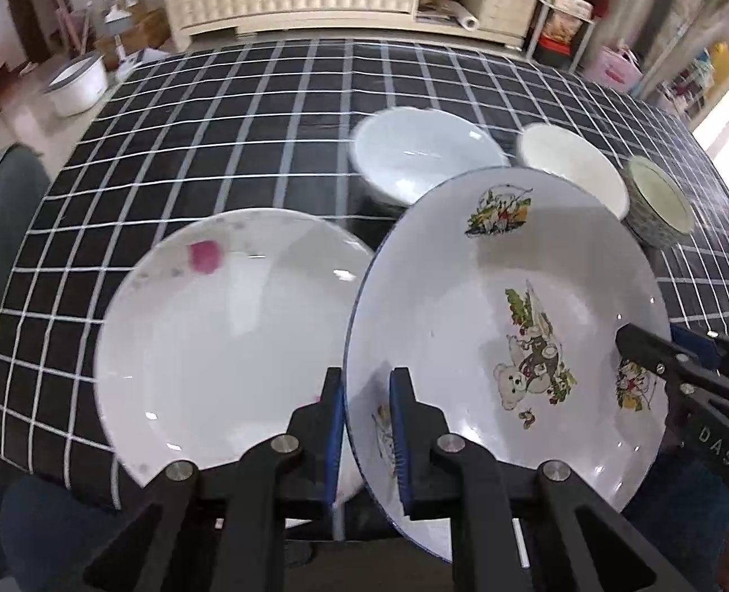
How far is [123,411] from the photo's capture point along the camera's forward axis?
14.5 cm

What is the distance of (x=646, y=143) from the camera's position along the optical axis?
1.190 ft

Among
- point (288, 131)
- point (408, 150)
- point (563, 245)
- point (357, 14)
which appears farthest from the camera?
point (357, 14)

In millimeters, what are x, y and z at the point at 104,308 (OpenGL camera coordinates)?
(-196, -11, -206)

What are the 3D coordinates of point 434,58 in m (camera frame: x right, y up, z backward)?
(0.095, 0.322, -0.383)

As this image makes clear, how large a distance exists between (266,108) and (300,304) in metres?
0.239

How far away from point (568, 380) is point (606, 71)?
1.878 meters

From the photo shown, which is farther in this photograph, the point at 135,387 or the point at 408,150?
the point at 408,150

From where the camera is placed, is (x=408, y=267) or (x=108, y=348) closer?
(x=408, y=267)

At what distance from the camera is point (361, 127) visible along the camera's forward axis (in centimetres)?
22.4

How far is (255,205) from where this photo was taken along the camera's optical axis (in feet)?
0.828

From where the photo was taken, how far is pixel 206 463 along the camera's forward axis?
0.518 ft

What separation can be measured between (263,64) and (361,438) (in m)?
0.444

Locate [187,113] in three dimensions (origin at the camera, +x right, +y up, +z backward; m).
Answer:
(-0.196, 0.199, -0.305)

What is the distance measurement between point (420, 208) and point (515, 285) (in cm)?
5.8

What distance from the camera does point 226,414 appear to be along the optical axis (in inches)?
6.67

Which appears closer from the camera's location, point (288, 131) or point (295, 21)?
point (288, 131)

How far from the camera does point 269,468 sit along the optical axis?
67mm

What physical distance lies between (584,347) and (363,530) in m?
0.151

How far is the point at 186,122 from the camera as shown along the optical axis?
298 mm

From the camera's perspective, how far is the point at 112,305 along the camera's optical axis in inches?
6.40

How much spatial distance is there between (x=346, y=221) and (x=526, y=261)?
0.465ft

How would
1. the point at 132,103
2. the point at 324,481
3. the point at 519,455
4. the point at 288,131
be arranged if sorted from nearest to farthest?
the point at 324,481 → the point at 519,455 → the point at 288,131 → the point at 132,103
